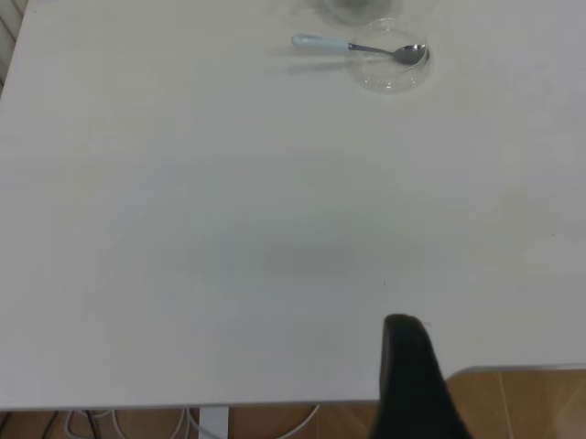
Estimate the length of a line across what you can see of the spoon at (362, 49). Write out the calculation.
Actual span ~ 13.8 cm
Edges: (292, 43), (425, 55)
Apparent span = sqrt((425 - 292)**2 + (55 - 43)**2) = 134 px
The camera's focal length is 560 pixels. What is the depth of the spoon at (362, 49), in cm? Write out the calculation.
Depth = focal length * actual span / apparent span = 560 * 13.8 / 134 = 57.7 cm
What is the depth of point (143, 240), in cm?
49.5
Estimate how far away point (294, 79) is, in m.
0.574
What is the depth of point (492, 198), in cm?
50.8
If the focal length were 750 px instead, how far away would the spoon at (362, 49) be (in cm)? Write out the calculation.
Depth = focal length * actual span / apparent span = 750 * 13.8 / 134 = 77.2 cm
